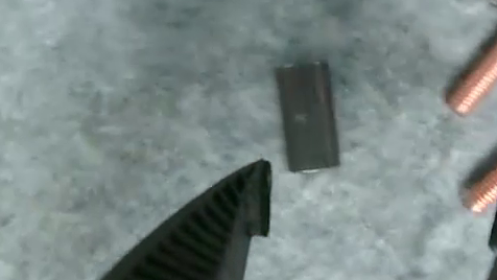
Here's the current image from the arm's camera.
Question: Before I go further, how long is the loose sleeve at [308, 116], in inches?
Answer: 1.3 in

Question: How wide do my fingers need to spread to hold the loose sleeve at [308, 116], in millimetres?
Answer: 16 mm

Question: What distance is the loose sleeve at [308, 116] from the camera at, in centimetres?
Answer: 14.5 cm

